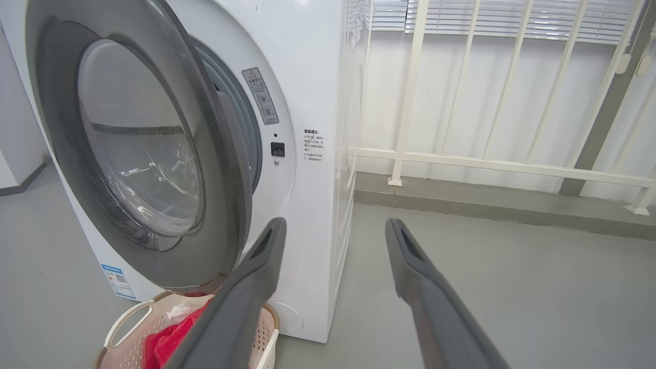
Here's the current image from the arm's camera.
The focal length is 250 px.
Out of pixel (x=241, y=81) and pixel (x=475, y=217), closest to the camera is pixel (x=241, y=81).
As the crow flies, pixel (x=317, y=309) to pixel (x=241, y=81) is 0.440 m.
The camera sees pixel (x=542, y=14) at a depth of 0.959 m.
